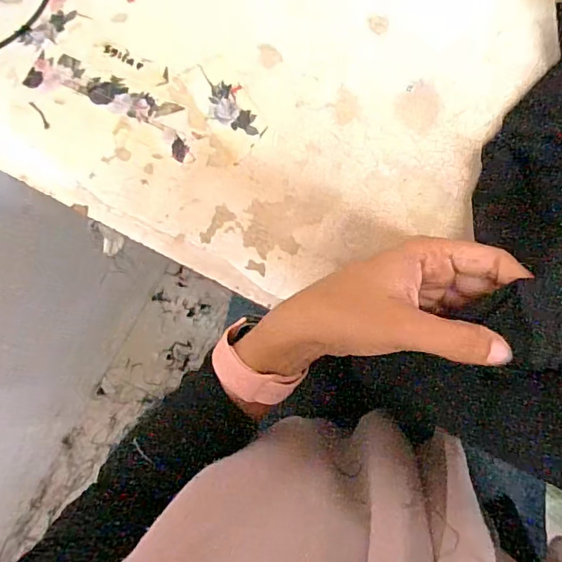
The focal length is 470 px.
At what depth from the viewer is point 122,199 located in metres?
0.439

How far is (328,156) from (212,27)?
0.559ft

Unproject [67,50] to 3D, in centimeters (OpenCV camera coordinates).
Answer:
(-20.0, -21.8, 47.0)

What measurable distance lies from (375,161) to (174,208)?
0.595 feet

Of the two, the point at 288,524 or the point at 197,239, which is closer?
the point at 288,524

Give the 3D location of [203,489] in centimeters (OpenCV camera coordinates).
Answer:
(-3.9, 10.5, 24.6)

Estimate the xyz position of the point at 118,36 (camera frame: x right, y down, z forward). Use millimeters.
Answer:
(-151, -231, 463)

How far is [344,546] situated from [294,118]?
340 millimetres

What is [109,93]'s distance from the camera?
0.456 m

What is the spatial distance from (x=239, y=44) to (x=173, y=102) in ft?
0.268

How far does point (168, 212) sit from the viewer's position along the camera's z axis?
0.428 m

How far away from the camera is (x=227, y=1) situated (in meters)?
0.454

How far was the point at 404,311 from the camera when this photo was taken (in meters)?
0.252

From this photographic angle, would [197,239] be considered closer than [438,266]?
No

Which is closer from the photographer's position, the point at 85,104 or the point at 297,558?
the point at 297,558

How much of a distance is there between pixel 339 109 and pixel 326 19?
0.088 meters

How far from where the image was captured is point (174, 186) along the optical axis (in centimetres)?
43.3

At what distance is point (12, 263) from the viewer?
0.803 metres

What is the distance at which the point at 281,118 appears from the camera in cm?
42.5

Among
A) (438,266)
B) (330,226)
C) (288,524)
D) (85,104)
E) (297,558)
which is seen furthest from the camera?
(85,104)

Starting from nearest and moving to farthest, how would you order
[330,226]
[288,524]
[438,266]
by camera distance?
[288,524], [438,266], [330,226]

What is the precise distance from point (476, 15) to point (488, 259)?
290 mm

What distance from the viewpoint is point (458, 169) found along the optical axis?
15.26 inches
